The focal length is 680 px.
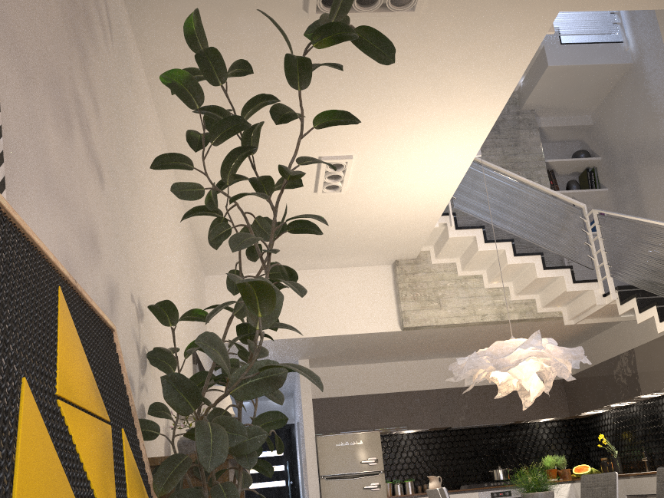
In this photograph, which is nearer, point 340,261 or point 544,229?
point 544,229

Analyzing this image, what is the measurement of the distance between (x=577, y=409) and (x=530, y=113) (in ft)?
13.0

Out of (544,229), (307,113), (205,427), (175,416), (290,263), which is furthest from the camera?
(290,263)

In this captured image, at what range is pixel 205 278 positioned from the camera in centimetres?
792

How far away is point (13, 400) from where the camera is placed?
1.20 m

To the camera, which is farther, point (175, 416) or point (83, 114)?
point (175, 416)

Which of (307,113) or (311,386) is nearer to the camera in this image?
(307,113)

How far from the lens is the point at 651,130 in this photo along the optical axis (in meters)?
7.83

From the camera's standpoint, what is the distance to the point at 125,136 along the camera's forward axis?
345 cm

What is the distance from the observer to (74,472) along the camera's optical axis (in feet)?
4.71

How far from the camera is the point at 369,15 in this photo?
3977 mm

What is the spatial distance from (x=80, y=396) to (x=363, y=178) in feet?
14.7

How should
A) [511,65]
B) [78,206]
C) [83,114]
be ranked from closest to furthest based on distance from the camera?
[78,206]
[83,114]
[511,65]

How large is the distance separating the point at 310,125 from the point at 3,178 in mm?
3612

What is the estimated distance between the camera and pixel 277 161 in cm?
553

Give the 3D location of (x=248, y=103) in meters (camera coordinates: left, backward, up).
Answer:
(0.40, -3.28, 0.68)

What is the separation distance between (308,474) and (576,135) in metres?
5.76

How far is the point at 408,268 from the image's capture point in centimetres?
799

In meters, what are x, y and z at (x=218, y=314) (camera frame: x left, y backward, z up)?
(1.31, -7.79, -0.75)

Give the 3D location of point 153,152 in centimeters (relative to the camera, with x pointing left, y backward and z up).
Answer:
(115, -443, 62)

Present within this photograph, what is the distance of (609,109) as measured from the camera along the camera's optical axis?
28.6 feet

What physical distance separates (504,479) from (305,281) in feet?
12.4

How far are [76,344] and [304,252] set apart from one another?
5.72 meters
